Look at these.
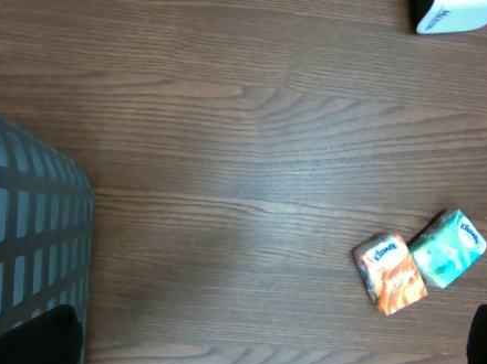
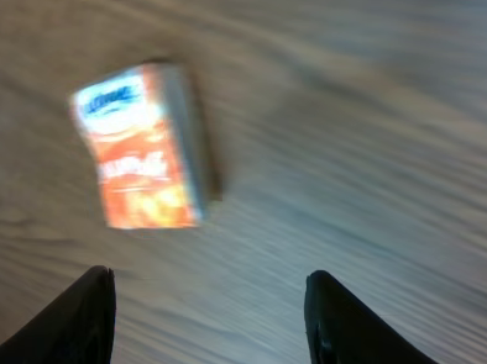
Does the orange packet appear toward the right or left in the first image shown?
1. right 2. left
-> 1.
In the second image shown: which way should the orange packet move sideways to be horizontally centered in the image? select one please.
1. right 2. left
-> 1.
